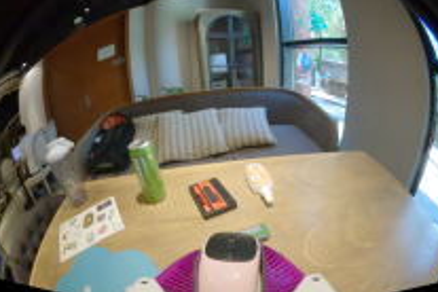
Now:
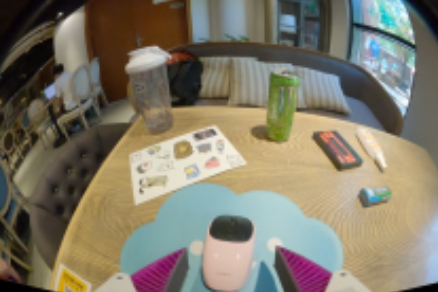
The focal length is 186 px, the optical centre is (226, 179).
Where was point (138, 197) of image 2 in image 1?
[62, 257]
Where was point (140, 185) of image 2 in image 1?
[63, 248]
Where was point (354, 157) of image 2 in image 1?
[226, 202]
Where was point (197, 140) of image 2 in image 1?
[98, 211]
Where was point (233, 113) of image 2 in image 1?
[130, 181]
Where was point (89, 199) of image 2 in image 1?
[40, 258]
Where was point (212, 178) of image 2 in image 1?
[101, 242]
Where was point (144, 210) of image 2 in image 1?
[64, 266]
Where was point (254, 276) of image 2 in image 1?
out of view
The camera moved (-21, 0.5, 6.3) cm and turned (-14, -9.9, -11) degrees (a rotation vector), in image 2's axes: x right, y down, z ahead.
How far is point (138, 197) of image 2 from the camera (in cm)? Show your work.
Same point in image 1: (62, 257)
Lens distortion: too large to triangulate
Estimated depth: about 30.1 cm
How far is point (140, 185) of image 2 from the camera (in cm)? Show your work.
Same point in image 1: (63, 248)
Lens distortion: too large to triangulate
Estimated depth: about 32.1 cm
